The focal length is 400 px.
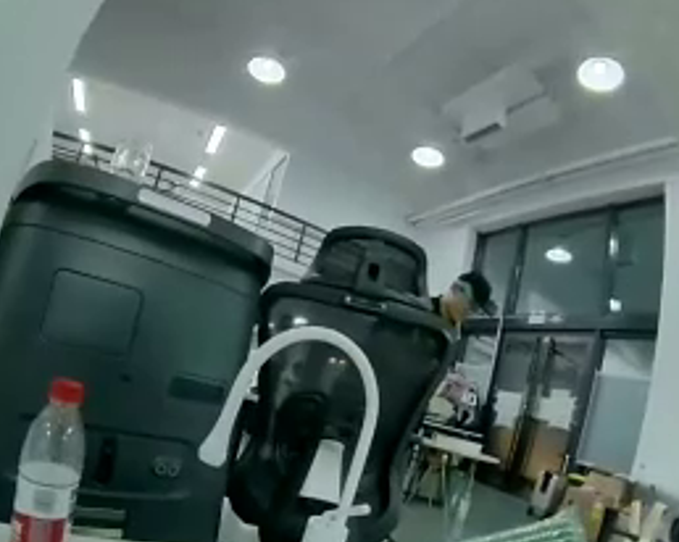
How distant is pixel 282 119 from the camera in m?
6.372

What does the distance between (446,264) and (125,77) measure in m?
5.879

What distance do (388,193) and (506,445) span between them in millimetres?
4631

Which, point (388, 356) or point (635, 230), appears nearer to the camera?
point (388, 356)

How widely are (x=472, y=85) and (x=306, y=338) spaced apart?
5762 mm

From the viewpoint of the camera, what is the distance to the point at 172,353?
0.678 metres

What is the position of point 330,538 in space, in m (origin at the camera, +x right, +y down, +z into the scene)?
(-0.005, 0.339, 0.432)

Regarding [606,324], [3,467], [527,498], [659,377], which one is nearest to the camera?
[3,467]

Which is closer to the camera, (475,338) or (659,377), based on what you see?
(659,377)

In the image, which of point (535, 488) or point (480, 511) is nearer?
point (480, 511)

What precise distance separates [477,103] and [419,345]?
545.5 cm

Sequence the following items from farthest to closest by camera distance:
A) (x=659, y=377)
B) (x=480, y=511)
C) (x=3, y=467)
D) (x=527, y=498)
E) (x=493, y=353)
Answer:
(x=493, y=353) → (x=527, y=498) → (x=659, y=377) → (x=480, y=511) → (x=3, y=467)

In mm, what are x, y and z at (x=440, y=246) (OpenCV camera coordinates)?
(1820, -486, 7424)

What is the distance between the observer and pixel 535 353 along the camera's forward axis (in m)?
5.743

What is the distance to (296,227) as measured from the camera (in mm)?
6332

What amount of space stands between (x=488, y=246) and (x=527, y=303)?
154.3 centimetres

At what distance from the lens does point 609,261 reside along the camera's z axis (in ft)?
17.533

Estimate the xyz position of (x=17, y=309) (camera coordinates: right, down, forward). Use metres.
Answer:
(-0.517, 0.027, 0.534)

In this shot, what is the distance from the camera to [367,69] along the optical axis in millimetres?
5382

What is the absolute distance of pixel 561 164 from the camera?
568.6 cm

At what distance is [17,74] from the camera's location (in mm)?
344

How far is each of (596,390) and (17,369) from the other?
5.971m

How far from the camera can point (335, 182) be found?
6848 millimetres
